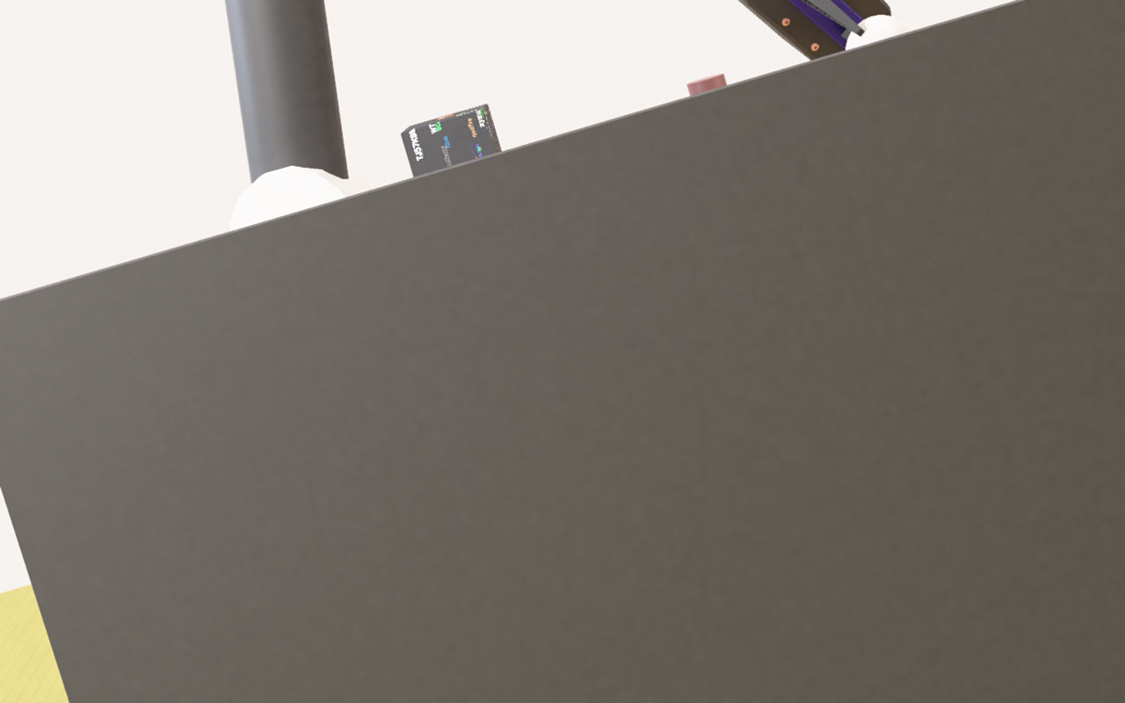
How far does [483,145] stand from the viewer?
7.646 ft

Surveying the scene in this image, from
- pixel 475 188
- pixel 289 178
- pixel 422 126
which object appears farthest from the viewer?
pixel 422 126

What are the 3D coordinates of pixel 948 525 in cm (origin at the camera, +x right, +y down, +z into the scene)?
(20.0, 9.0, 163.2)

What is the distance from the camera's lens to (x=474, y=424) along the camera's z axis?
63.68 inches

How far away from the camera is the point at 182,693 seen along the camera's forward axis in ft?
5.35

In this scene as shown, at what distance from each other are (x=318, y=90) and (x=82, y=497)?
1.344 feet

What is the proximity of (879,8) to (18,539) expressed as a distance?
0.68 meters

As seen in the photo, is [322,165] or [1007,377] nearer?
[1007,377]

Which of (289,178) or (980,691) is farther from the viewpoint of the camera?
(289,178)

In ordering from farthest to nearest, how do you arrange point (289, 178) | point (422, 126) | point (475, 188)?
point (422, 126) → point (289, 178) → point (475, 188)

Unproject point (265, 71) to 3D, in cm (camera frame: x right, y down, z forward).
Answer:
(-18.2, -17.1, 192.7)

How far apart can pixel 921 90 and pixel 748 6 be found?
14.29 inches

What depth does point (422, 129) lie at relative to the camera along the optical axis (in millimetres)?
2330

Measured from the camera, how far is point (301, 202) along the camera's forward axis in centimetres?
192.5

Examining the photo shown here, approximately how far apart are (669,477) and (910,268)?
164 millimetres

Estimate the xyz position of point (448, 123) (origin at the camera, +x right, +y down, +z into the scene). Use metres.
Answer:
(-0.084, -0.169, 2.329)

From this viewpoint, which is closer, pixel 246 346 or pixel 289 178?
pixel 246 346

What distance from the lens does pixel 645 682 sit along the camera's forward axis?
1637 mm

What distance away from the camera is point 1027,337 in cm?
162.1

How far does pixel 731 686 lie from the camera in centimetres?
163.9

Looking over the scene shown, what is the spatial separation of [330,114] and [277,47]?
0.05m

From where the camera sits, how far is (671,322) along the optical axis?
5.295ft

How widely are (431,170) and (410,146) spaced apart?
2.3 cm
